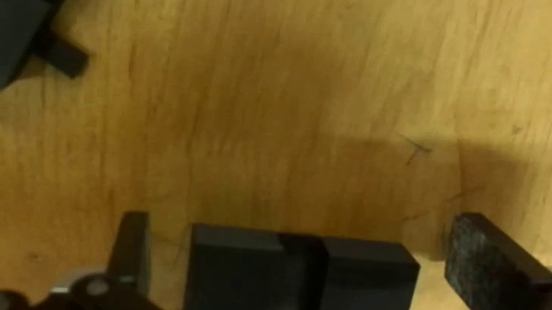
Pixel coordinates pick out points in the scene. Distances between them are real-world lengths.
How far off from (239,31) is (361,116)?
42 millimetres

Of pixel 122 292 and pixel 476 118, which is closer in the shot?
pixel 122 292

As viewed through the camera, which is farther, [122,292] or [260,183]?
[260,183]

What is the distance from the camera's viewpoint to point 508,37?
16.0 centimetres

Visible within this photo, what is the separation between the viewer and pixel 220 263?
155 mm

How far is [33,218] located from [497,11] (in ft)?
0.460

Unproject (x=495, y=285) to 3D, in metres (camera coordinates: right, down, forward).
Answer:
(0.052, 0.031, 0.144)

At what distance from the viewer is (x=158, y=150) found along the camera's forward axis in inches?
6.12

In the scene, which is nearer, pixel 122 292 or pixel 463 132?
pixel 122 292

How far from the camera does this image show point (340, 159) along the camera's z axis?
16.4 cm

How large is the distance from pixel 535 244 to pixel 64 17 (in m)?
0.152

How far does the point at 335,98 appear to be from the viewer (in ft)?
0.519

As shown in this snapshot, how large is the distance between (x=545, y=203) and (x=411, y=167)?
0.139ft

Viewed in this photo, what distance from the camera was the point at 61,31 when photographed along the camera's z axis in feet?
0.464

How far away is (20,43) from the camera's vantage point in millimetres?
128

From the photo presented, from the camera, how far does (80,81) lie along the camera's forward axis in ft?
0.480

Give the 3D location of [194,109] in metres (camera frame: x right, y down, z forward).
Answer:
(-0.023, -0.013, 0.153)

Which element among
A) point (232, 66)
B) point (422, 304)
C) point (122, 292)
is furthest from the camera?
point (422, 304)

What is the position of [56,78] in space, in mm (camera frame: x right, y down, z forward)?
(-59, -21, 145)

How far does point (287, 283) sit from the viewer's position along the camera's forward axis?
165mm

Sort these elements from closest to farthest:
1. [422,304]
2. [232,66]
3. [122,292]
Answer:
[122,292] < [232,66] < [422,304]

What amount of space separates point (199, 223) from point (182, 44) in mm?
52
